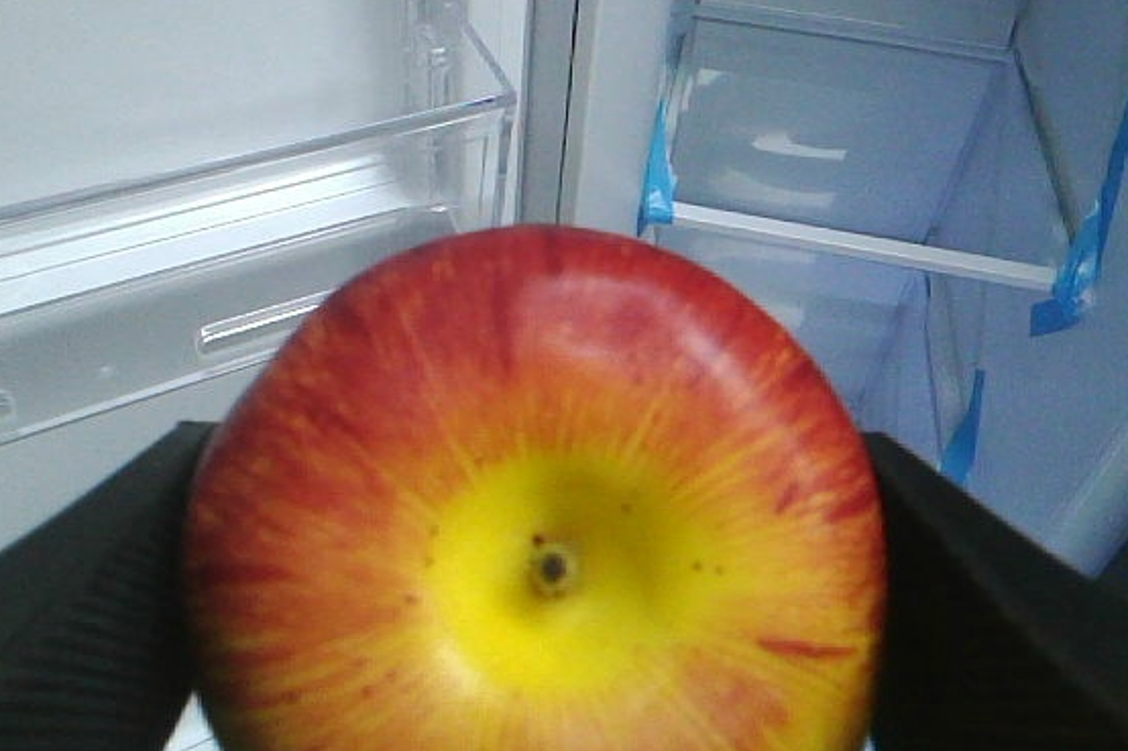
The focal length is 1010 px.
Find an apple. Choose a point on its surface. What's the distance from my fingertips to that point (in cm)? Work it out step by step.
Where the fingertips would meet: pixel (536, 499), depth ≈ 12.0 cm
Apple: pixel (540, 487), depth ≈ 9.4 cm
Ahead = object depth - fingertip depth = 9.4 - 12.0 = -2.6 cm
Right of the fingertips ≈ 0.0 cm
Down from the fingertips ≈ -0.8 cm
Straight-line distance = √(ahead² + right² + down²) = √((-2.6)² + 0.0² + (-0.8)²) = 2.7 cm
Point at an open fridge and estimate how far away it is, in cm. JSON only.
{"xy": [866, 98], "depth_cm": 109.4}
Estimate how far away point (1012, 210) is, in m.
0.939
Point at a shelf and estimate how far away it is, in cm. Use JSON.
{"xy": [866, 247], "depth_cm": 74.1}
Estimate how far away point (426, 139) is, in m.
0.394
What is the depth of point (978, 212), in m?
1.032
